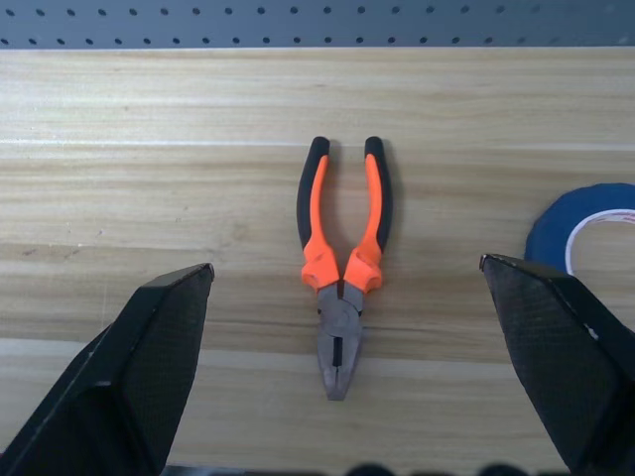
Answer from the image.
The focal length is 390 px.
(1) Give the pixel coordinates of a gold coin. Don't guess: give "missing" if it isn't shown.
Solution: missing
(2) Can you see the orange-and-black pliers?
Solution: yes
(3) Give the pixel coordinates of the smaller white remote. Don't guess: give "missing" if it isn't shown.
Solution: missing
